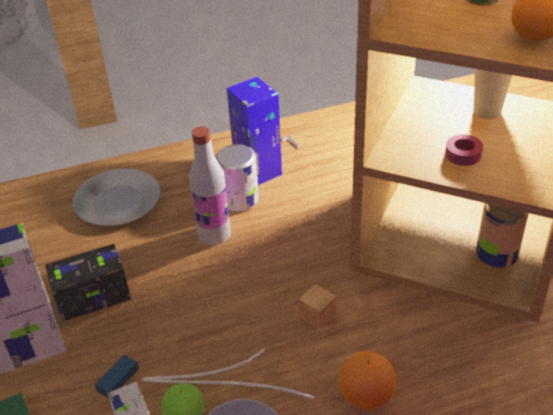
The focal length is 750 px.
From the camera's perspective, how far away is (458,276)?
4.129 feet

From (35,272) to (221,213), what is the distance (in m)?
0.361

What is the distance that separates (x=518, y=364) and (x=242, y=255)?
1.625ft

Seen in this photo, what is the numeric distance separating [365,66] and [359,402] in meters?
0.468

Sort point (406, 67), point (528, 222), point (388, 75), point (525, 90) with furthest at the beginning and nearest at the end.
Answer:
point (525, 90) > point (528, 222) > point (406, 67) > point (388, 75)

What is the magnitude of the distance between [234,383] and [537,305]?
486mm

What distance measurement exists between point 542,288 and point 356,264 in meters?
0.303

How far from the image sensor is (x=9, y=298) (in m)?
1.083

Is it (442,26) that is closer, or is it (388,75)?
(442,26)

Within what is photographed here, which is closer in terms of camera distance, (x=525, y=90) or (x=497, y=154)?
(x=497, y=154)

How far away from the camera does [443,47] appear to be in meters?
0.975

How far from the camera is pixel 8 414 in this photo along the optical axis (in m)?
1.079

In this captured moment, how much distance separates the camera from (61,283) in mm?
1205

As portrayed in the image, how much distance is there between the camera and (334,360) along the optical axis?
1160mm

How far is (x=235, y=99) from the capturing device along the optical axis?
4.551 feet

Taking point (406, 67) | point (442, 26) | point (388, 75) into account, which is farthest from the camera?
point (406, 67)

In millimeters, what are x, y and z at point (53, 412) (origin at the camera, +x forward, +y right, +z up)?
(1110, -330, -303)

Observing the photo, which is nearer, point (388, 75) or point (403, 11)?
point (403, 11)

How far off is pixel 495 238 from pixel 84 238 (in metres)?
0.731

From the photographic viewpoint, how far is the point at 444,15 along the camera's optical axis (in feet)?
3.413

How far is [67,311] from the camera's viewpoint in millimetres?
1231

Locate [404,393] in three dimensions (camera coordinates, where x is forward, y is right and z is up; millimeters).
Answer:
(1110, 189, -275)

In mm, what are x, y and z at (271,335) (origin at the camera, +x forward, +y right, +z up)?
(1202, -8, -205)
